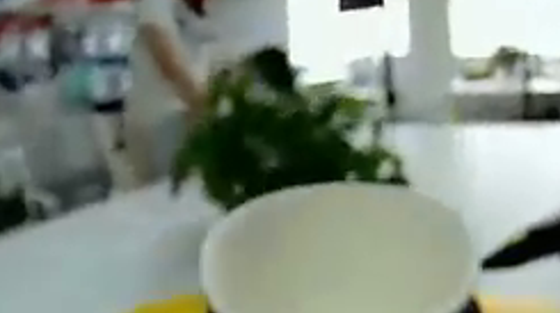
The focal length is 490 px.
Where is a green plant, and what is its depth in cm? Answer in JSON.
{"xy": [268, 133], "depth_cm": 75.6}
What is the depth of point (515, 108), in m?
3.063
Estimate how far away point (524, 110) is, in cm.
301.7
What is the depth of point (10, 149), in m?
2.139
